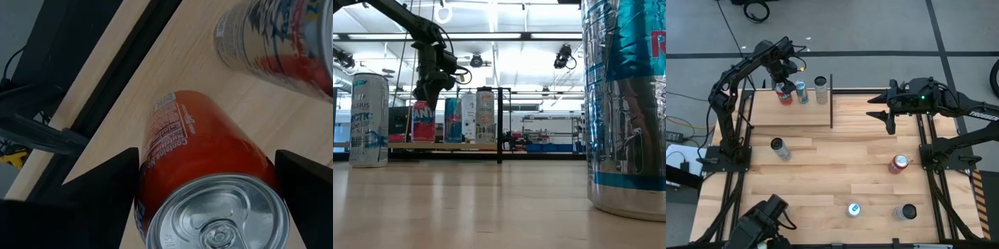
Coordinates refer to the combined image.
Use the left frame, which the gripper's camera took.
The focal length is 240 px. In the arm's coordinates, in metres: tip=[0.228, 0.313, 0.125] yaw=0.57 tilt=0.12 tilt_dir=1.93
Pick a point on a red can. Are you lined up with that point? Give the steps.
Red can: at (198, 148)
Where the gripper would land: (214, 161)
Gap right in the picture ≈ -0.007 m
Gap up in the picture ≈ 0.014 m
Picture right, in the arm's axes = (cos(yaw), sin(yaw)) = (cos(0.57), sin(0.57)) = (0.842, 0.540)
Picture up, in the arm's axes = (-sin(yaw), cos(yaw)) = (-0.540, 0.842)
Move = gap right × picture right + gap up × picture up = -0.007 × (0.842, 0.540) + 0.014 × (-0.540, 0.842) = (-0.013, 0.008) m
New position = tip + move = (0.228, 0.313) + (-0.013, 0.008) = (0.215, 0.321) m
Length of the move = √((-0.013)² + 0.008²) = 0.015 m
Lined up (within 0.02 m)? 0.015 < 0.02, so yes
